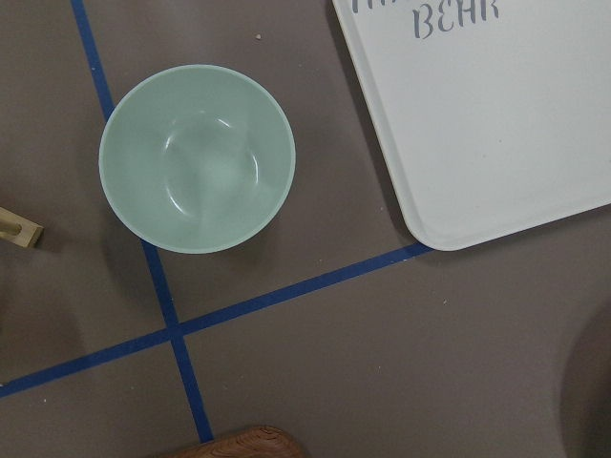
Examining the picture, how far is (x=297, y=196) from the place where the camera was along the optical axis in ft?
1.182

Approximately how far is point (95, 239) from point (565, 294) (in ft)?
1.243

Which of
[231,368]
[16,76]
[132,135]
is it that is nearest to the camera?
[132,135]

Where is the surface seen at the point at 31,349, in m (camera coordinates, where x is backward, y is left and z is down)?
(-0.341, 0.212, 0.092)

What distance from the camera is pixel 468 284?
35.6cm

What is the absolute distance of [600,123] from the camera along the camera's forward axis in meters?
0.374

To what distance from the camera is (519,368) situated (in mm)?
348

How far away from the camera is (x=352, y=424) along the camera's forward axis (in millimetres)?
341

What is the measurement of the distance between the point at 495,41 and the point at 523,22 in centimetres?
3.2

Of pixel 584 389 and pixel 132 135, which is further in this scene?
pixel 584 389

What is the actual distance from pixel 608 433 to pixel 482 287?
0.486ft

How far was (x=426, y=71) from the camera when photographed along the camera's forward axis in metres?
0.376

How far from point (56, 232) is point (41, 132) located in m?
0.085

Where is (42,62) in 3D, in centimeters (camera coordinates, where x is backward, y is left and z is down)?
(-36.9, 22.0, -14.1)

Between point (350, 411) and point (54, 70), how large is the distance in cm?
36.8

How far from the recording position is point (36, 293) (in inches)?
13.63

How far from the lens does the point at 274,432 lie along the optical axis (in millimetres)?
332

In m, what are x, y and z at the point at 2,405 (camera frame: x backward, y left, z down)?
(-0.335, 0.231, 0.133)

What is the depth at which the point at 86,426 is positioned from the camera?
33.5 centimetres

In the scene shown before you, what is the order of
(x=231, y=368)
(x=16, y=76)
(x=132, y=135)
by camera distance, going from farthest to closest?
(x=16, y=76) → (x=231, y=368) → (x=132, y=135)

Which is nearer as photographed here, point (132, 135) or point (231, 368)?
point (132, 135)

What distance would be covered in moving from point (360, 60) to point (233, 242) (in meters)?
0.193

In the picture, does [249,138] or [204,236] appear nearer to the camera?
[204,236]
